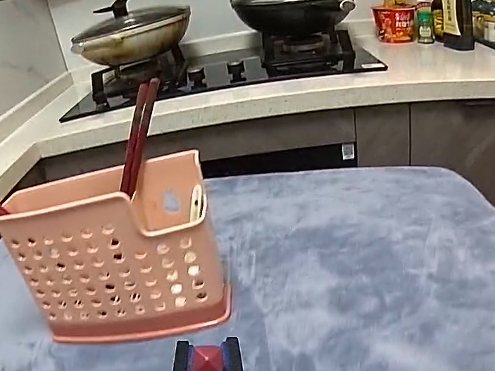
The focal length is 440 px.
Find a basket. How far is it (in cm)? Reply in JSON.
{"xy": [113, 267], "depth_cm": 36.3}
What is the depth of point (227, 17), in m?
1.236
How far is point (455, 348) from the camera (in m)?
0.298
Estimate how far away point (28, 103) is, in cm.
110.1
